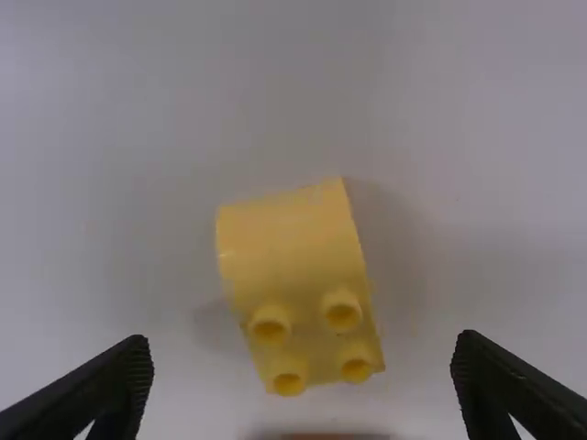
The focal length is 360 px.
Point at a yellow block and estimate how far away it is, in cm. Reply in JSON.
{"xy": [298, 266], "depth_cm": 7.9}
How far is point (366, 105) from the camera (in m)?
0.086
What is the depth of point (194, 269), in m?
0.104
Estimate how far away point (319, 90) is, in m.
0.084
